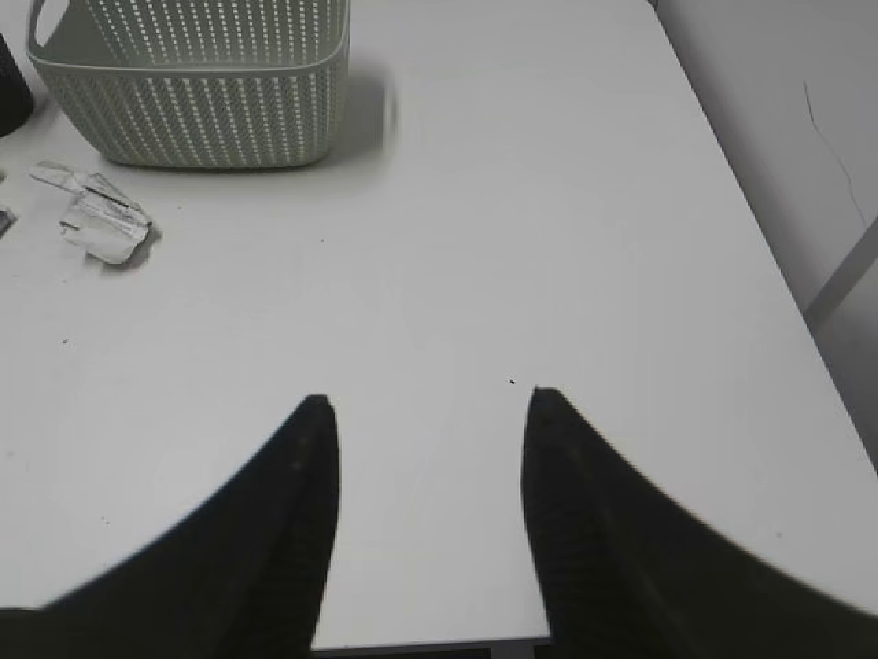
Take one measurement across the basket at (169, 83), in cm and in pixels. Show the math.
Real size ≈ 18.8 cm
Opposite edges: (47, 84), (345, 84)
Size in the image = 345 - 47 = 298 px
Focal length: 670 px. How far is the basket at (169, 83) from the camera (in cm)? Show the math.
Distance from the camera = focal length × real size / size in the image = 670 × 18.8 / 298 = 42.3 cm
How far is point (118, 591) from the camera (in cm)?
6.4
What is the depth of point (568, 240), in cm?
46.1
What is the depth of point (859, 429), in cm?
42.2
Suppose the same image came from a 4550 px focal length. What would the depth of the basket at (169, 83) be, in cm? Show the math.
Distance from the camera = focal length × real size / size in the image = 4550 × 18.8 / 298 = 287.0 cm
